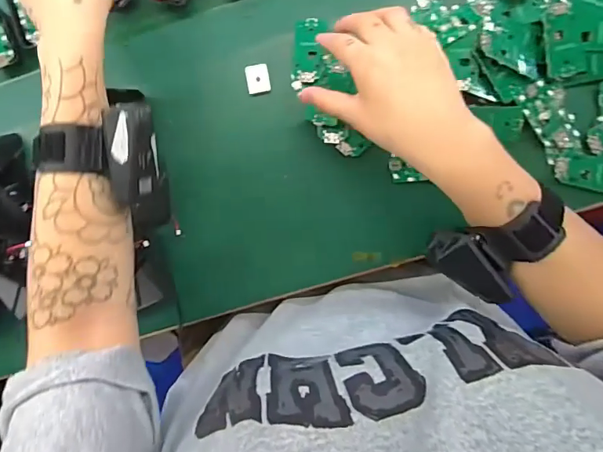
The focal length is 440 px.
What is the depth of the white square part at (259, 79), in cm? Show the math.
Edges: (255, 64), (260, 94)
True size ≈ 3.0 cm
Apparent size = √((260 − 255)² + (94 − 64)²) = 30 px
Distance = focal length × true size / apparent size = 440 × 3.0 / 30 = 44.0 cm
